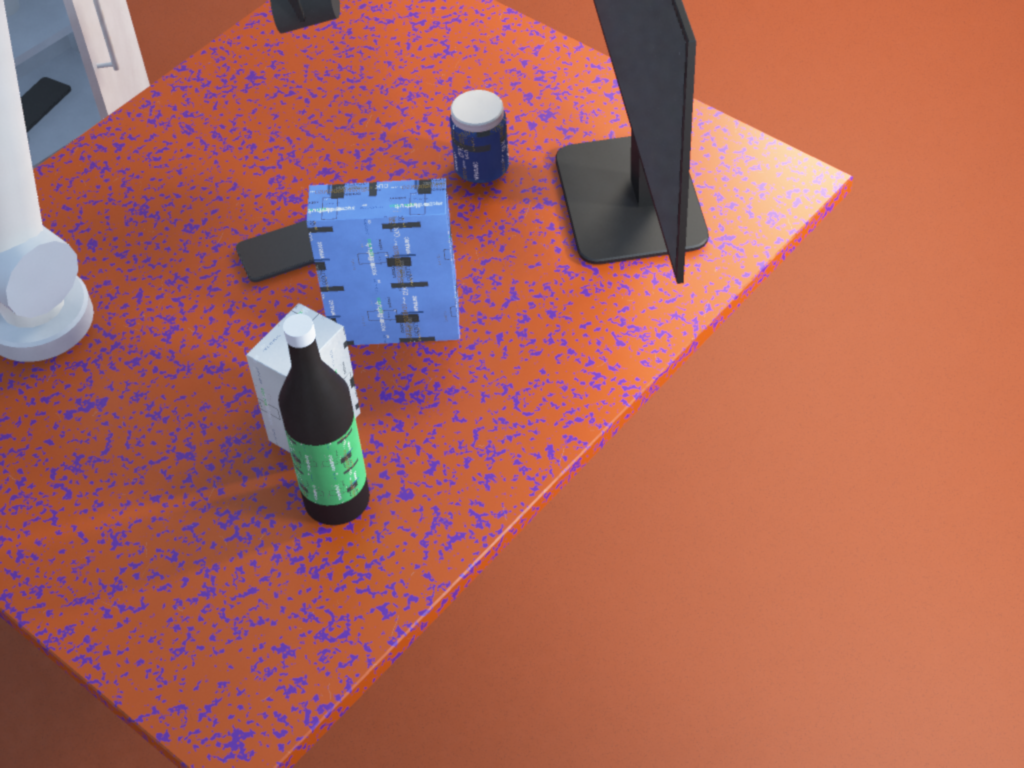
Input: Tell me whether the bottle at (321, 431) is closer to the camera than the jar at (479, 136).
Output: Yes
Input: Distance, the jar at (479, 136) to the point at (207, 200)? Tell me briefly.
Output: Around 0.4m.
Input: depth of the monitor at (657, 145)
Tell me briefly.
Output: About 1.9m.
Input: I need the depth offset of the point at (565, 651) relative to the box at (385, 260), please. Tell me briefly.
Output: Approximately 0.6m.
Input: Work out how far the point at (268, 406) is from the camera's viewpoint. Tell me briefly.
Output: Approximately 1.9m.
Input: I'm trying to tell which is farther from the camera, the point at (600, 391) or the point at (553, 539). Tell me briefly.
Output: Farther: the point at (553, 539)
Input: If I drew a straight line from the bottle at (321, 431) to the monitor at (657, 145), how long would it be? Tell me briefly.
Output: Best guess: 0.5m.
